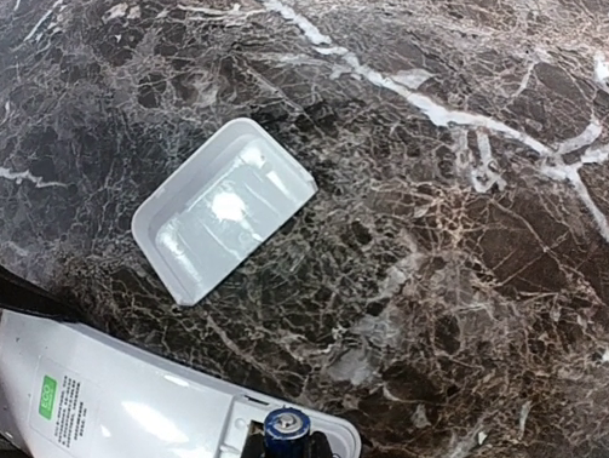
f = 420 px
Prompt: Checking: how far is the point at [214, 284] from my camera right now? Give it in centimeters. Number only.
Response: 12.8

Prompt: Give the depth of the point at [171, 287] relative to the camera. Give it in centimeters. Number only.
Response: 12.2

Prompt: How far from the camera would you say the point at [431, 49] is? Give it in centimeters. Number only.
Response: 13.5

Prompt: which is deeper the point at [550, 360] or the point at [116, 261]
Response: point at [116, 261]

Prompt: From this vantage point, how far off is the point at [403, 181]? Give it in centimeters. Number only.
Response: 12.5

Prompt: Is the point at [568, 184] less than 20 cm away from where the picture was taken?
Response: yes

